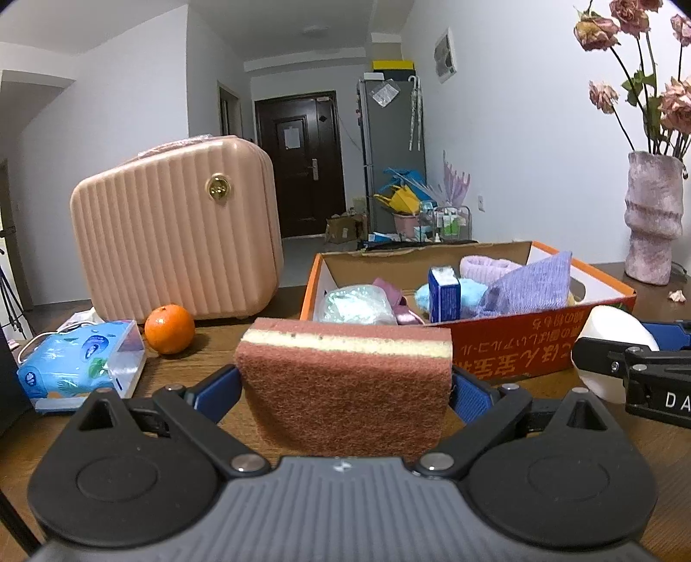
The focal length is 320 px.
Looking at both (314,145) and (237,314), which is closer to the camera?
(237,314)

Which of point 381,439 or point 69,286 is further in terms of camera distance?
point 69,286

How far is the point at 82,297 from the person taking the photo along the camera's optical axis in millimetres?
2595

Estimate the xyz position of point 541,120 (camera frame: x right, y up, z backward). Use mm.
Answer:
(767, 654, -958)

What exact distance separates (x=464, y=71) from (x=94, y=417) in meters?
2.129

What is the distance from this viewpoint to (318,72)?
382.9 centimetres

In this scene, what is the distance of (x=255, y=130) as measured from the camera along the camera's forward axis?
162.45 inches

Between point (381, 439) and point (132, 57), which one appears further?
point (132, 57)

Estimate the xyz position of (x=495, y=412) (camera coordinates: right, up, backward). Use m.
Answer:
(0.043, -0.035, -0.080)

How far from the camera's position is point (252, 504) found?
46 mm

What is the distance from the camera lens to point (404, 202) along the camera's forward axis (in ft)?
8.116

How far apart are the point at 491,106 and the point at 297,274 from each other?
2266 mm

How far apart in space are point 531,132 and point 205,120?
8.760 ft

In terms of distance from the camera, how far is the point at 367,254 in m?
0.434

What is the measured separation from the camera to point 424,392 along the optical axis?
0.122 m

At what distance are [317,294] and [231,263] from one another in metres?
0.131

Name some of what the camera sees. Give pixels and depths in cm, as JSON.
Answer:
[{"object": "pink ribbed case", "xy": [177, 234], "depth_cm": 35.7}, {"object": "blue tissue pack", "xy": [82, 368], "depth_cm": 22.3}, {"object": "orange cardboard box", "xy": [518, 346], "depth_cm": 23.1}]

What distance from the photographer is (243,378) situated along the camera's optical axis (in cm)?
13.9
